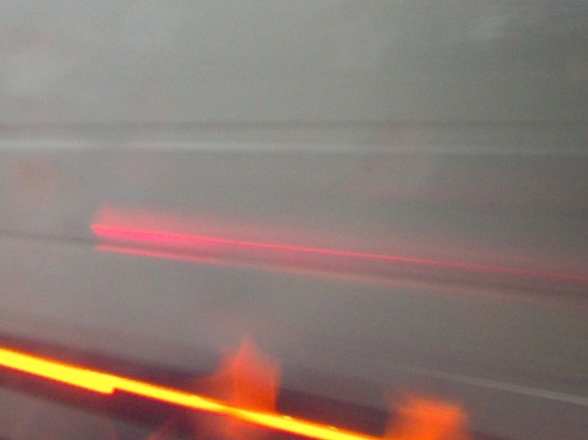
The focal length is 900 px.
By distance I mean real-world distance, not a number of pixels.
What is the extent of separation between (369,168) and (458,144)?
22 centimetres

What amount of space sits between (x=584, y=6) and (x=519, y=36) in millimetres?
142

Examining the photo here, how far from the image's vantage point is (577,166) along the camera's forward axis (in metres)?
2.09

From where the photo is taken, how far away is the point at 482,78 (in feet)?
7.11

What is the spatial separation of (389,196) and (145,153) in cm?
76

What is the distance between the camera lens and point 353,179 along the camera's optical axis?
2353mm

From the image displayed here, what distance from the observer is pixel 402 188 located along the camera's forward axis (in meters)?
2.30

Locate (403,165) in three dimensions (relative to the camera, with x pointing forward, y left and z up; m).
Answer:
(2.27, -0.25, 0.13)

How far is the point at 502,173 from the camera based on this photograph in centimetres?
218

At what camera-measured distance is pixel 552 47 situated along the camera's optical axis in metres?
2.13

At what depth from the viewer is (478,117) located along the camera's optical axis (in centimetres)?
220

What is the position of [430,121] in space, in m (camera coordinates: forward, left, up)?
(2.23, -0.31, 0.23)

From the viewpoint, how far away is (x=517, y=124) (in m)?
2.16

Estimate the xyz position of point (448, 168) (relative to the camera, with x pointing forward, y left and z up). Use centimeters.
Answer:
(226, -35, 13)

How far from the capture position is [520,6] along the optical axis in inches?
84.1

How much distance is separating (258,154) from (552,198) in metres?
0.72

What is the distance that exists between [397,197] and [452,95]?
11.1 inches
